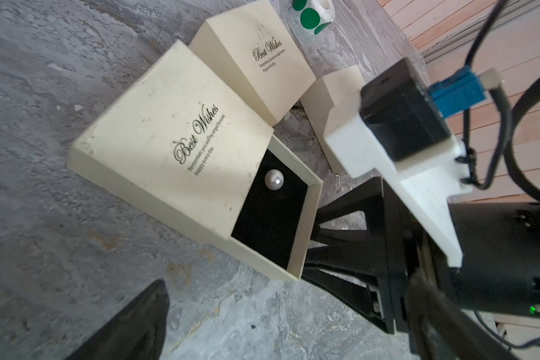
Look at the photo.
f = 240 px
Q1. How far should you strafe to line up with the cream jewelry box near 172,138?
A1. Just about 5.7 centimetres left.

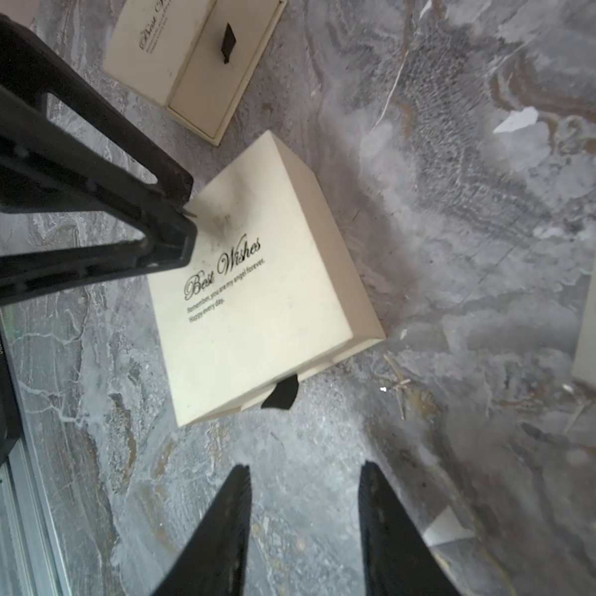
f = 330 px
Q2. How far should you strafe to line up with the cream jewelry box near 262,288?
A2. Just about 1.7 centimetres left.

